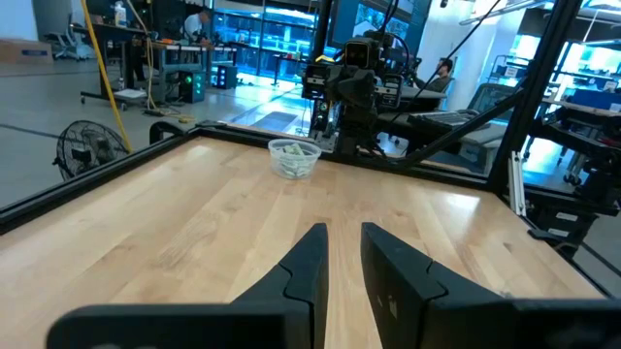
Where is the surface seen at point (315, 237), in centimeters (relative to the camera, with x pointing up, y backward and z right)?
(-1.7, -9.1, 0.1)

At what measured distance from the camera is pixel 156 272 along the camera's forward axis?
32.6cm

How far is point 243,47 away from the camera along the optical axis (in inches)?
179.87

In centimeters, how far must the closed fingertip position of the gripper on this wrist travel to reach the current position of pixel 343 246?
33.1

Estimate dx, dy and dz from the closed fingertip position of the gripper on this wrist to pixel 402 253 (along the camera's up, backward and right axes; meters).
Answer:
(0.000, 0.030, 0.012)

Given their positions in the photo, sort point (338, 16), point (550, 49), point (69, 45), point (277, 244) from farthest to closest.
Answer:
point (69, 45)
point (338, 16)
point (550, 49)
point (277, 244)

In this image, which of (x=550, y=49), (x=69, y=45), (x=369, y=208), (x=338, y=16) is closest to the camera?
(x=369, y=208)

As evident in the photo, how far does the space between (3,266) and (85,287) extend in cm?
8.7

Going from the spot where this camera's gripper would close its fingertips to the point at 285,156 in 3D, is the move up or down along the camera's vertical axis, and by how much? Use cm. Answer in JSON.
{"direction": "up", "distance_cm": 6.1}

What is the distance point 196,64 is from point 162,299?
465.9 cm

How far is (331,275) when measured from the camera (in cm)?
36.8

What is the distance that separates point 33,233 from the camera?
1.147 ft

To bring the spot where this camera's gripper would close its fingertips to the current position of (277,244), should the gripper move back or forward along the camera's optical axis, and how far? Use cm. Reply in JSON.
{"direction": "forward", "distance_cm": 29.7}

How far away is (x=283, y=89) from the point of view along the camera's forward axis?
471.4 cm

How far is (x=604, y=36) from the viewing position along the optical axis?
12.576 feet

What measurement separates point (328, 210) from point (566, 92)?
4426mm

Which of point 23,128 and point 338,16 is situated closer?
point 338,16

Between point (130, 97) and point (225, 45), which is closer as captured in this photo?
point (130, 97)

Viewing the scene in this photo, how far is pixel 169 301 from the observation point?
29.5cm

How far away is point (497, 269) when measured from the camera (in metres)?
0.435

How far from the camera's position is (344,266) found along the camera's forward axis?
1.275ft

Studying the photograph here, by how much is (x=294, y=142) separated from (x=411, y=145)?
520mm

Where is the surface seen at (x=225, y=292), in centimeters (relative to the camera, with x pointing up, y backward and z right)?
(-11.6, -31.7, -8.9)

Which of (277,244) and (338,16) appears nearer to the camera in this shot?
(277,244)

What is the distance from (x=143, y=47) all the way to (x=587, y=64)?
5.521 metres

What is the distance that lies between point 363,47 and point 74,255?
52.8 cm

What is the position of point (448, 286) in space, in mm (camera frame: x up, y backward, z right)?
(-22, -63, 27)
